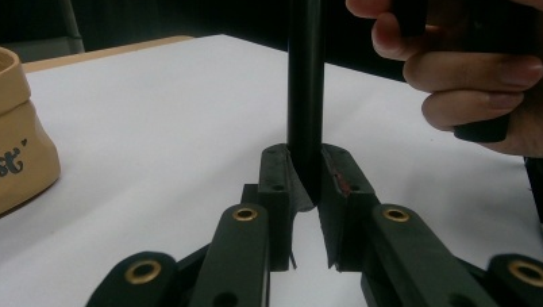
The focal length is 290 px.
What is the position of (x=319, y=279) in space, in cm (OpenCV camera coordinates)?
(2.6, 6.7, 15.5)

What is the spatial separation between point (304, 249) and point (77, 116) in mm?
233

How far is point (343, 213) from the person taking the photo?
7.5cm

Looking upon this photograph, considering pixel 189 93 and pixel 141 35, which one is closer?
pixel 189 93

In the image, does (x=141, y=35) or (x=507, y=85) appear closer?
(x=507, y=85)

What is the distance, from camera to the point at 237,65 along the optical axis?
433mm

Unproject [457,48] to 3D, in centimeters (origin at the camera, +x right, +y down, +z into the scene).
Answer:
(10.8, -6.1, 16.9)

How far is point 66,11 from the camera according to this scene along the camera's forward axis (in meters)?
1.413

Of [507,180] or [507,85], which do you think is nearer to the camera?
[507,85]

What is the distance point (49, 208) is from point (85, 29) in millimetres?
1833

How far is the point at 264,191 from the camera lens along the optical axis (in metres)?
0.077

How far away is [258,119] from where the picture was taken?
11.74 inches

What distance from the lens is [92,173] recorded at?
0.204 metres

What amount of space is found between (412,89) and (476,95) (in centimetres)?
30.2

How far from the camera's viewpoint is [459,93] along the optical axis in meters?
0.151

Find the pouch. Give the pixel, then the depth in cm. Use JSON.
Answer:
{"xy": [14, 141], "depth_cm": 15.6}

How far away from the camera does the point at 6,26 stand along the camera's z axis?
4.265 ft

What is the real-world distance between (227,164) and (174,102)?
0.398 ft
